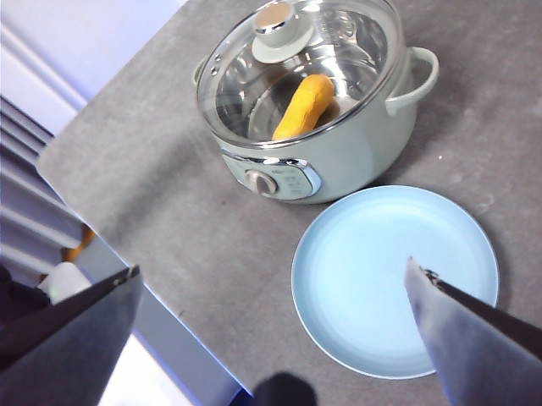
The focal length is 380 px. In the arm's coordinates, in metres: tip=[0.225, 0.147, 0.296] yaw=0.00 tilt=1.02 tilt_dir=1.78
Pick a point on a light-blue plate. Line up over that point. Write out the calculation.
Light-blue plate: pixel (352, 306)
Going straight down, the gripper lands at: (375, 398)
Offset right in the image ≈ -0.010 m
Offset up in the image ≈ 0.085 m
Image right, in the arm's axes = (cos(yaw), sin(yaw)) = (cos(0.00), sin(0.00)) = (1.000, 0.000)
Image up, in the arm's axes = (-sin(yaw), cos(yaw)) = (0.000, 1.000)
Move = offset right × image right + offset up × image up = -0.010 × (1.000, 0.000) + 0.085 × (0.000, 1.000) = (-0.010, 0.085) m
Target = tip + move = (0.225, 0.147) + (-0.010, 0.085) = (0.215, 0.232) m
Distance to move = √((-0.010)² + 0.085²) = 0.086 m
Lined up to begin with (within 0.02 m)? 0.086 ≥ 0.02, so no
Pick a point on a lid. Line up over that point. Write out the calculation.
Lid: pixel (347, 41)
Going straight down, the gripper lands at: (375, 398)
Offset right in the image ≈ 0.033 m (measured in the arm's xy plane; from this camera angle, the point appears left of the landing spot)
Offset up in the image ≈ 0.384 m
Image right, in the arm's axes = (cos(yaw), sin(yaw)) = (cos(0.00), sin(0.00)) = (1.000, 0.000)
Image up, in the arm's axes = (-sin(yaw), cos(yaw)) = (0.000, 1.000)
Move = offset right × image right + offset up × image up = 0.033 × (1.000, 0.000) + 0.384 × (0.000, 1.000) = (0.033, 0.384) m
Target = tip + move = (0.225, 0.147) + (0.033, 0.384) = (0.258, 0.531) m
Distance to move = √(0.033² + 0.384²) = 0.385 m
Lined up to begin with (within 0.02 m)? 0.385 ≥ 0.02, so no
